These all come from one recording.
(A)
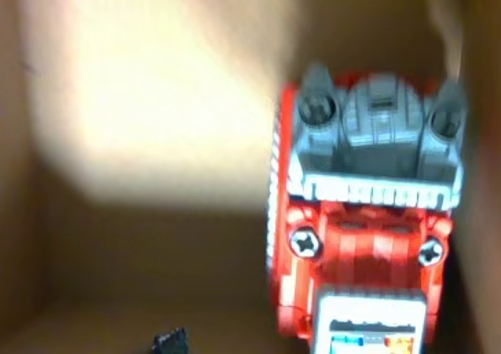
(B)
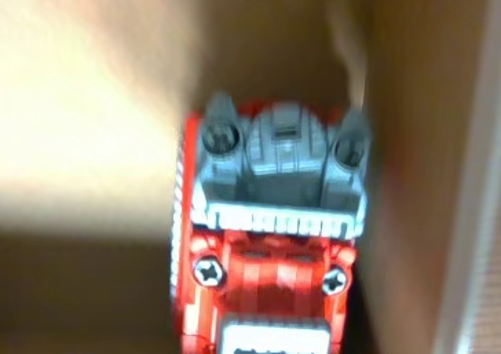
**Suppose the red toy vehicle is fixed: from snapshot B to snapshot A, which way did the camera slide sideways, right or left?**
Left

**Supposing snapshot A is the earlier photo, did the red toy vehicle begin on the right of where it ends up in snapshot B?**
Yes

